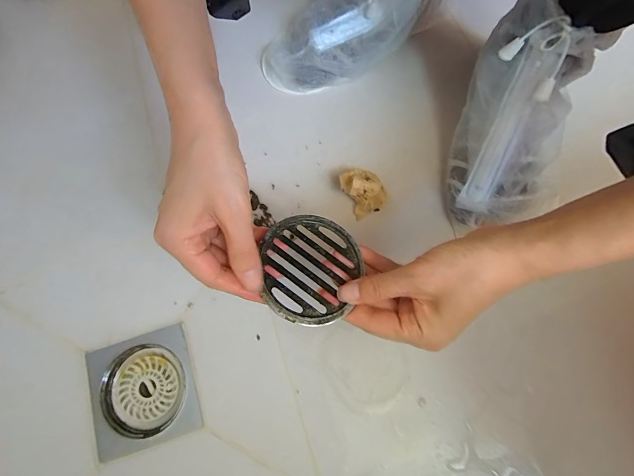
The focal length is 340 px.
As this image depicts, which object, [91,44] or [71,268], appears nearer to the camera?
[71,268]

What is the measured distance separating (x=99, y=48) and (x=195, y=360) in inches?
16.52

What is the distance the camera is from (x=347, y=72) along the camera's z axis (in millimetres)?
385

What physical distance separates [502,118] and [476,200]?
8.1cm

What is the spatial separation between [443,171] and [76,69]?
47.9cm

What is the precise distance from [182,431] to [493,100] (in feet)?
1.395

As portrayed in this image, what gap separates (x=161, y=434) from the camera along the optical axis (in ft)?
1.022

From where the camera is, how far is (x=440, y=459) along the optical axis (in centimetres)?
31.3

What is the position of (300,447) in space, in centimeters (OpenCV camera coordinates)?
(-1.6, 18.6, 30.9)

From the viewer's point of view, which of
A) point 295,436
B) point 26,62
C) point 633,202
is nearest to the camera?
point 633,202

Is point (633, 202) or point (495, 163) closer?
point (633, 202)

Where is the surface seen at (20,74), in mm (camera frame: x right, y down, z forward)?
(-382, -211, 406)

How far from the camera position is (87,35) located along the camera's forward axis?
0.429 meters

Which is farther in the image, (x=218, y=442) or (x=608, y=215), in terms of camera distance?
(x=218, y=442)

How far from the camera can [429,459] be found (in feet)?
1.026

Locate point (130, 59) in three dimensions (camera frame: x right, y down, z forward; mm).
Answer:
(-244, -233, 416)

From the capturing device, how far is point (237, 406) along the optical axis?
0.319 m

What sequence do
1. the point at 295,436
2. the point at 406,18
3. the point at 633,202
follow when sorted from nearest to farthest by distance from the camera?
1. the point at 633,202
2. the point at 295,436
3. the point at 406,18

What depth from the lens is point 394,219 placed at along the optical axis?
36.6 cm

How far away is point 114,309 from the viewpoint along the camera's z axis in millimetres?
340

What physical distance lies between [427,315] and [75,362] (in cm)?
33.3

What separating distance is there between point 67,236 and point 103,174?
8.1cm

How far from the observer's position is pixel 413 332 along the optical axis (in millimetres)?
221
